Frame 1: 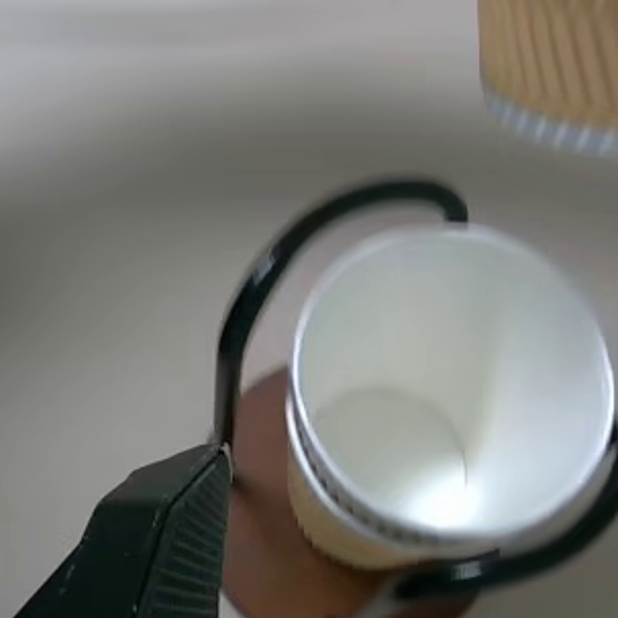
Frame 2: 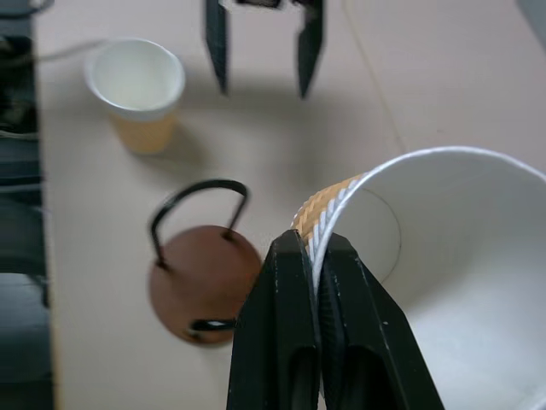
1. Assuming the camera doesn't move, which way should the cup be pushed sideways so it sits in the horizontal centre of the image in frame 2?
Right
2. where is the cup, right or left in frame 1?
Right
